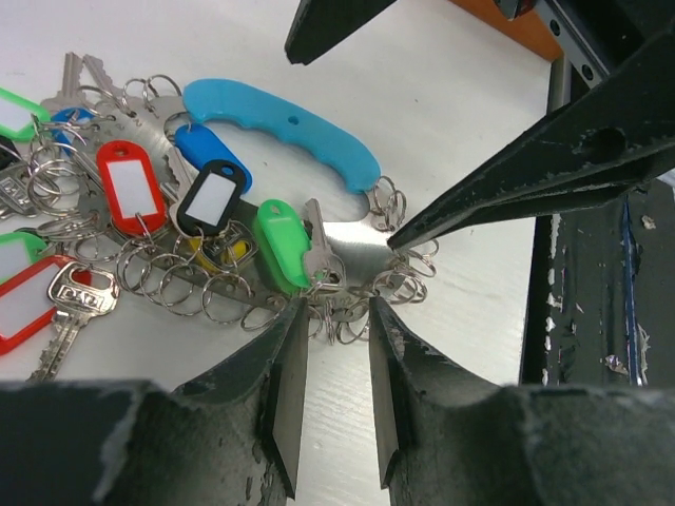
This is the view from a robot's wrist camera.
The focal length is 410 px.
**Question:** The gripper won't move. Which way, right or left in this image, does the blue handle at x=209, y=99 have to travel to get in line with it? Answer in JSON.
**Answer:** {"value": "right"}

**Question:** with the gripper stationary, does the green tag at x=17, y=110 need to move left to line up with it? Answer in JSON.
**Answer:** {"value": false}

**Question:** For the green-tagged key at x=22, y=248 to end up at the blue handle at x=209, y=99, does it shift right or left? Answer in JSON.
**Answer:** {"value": "right"}

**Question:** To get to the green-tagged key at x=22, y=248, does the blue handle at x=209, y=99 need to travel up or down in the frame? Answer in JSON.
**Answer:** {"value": "down"}

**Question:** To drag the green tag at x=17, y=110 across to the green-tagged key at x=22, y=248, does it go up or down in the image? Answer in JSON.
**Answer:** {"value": "down"}

